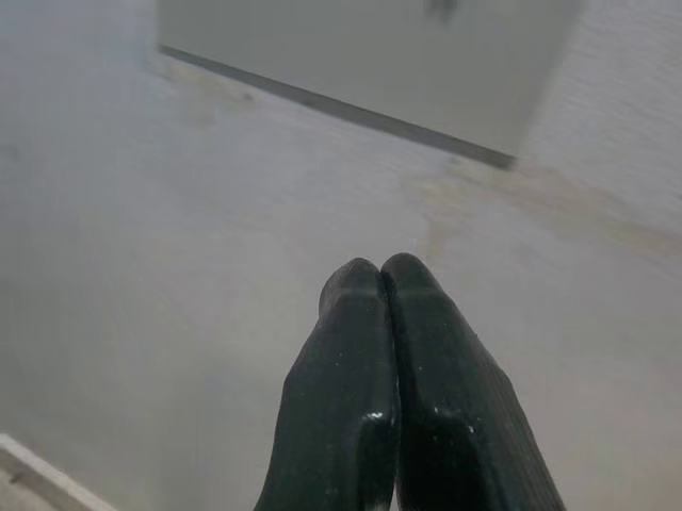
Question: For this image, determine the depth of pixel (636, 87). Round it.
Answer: 24 centimetres.

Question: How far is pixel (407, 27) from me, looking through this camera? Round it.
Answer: 27 centimetres.

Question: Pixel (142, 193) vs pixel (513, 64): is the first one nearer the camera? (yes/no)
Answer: No.

